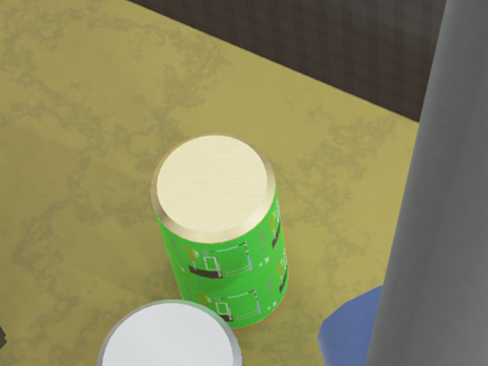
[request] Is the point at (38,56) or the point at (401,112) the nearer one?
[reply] the point at (38,56)
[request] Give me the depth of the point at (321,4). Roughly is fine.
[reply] ~107 cm
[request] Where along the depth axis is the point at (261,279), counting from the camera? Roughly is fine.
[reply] ~79 cm
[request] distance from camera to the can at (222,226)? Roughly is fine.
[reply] ~73 cm
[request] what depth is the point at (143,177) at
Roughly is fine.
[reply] ~89 cm
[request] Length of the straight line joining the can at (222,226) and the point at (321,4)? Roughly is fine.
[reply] ~38 cm
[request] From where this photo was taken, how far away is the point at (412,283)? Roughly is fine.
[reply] ~49 cm
